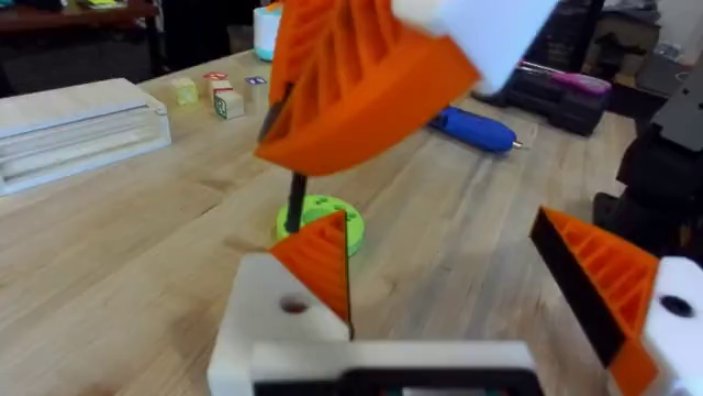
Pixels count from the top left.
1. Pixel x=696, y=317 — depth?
10.5 cm.
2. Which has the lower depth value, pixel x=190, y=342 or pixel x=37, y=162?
Pixel x=190, y=342.
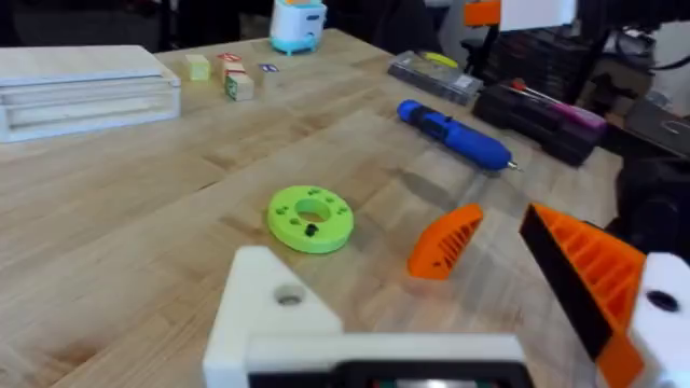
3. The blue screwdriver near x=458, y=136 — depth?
62.1 cm.
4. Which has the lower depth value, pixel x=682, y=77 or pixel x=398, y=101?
Pixel x=398, y=101.
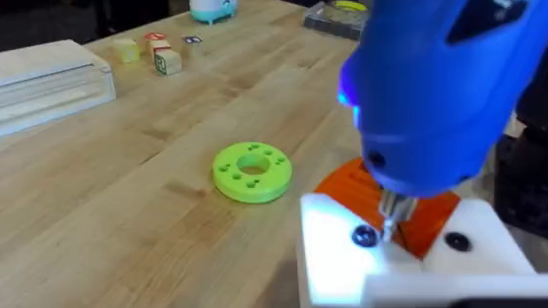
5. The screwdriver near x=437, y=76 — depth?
8.6 cm.
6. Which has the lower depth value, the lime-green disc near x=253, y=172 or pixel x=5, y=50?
The lime-green disc near x=253, y=172.
